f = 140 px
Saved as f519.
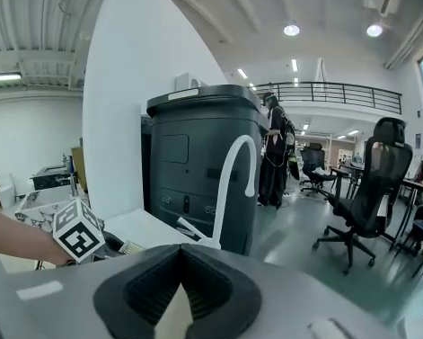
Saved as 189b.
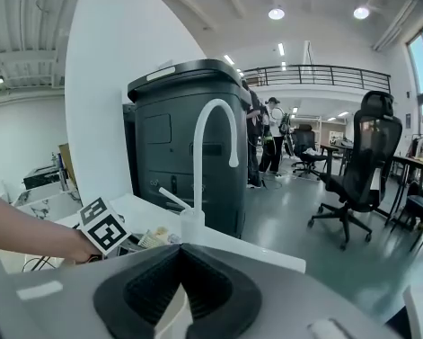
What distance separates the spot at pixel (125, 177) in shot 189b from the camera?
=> 0.56 metres.
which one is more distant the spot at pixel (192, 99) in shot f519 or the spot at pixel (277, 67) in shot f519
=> The spot at pixel (277, 67) in shot f519.
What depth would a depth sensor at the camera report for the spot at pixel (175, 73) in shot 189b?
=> 0.40 metres.
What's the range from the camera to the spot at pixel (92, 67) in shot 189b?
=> 0.35 metres.
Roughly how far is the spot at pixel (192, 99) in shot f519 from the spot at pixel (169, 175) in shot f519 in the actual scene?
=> 0.34 metres.
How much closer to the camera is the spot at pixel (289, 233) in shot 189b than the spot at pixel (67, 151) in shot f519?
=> 0.78 metres.
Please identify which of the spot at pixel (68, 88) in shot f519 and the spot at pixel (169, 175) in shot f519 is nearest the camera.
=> The spot at pixel (169, 175) in shot f519.
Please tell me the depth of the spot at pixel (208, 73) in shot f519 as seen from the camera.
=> 2.26 metres.
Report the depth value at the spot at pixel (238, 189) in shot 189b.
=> 0.57 metres.
